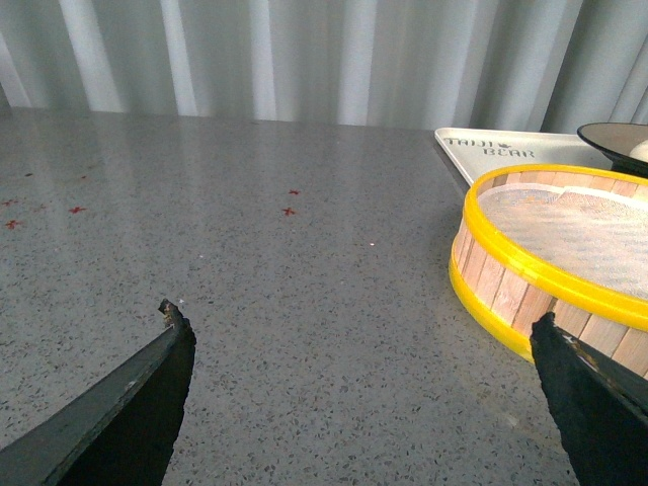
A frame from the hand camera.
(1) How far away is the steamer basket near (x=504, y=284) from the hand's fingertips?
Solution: The straight-line distance between the gripper tips and the steamer basket is 7.2 inches.
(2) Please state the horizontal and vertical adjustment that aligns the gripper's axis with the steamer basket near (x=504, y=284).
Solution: To center the steamer basket near (x=504, y=284) on the tool axis, the gripper moves 4.1 inches right and 2.9 inches down.
